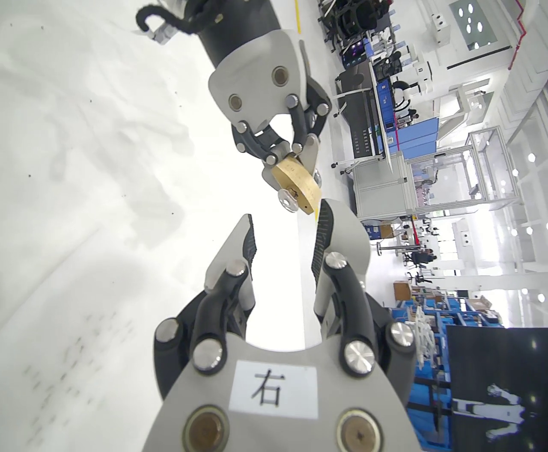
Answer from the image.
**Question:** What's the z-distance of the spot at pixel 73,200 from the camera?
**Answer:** 21.3 centimetres.

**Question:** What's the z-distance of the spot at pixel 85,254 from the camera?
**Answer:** 21.5 centimetres.

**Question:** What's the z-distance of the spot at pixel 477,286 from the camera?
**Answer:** 518.1 centimetres.

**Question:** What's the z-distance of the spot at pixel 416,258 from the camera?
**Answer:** 588.2 centimetres.

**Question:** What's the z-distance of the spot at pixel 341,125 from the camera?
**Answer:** 354.7 centimetres.

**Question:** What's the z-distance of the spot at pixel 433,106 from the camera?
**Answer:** 588.0 centimetres.

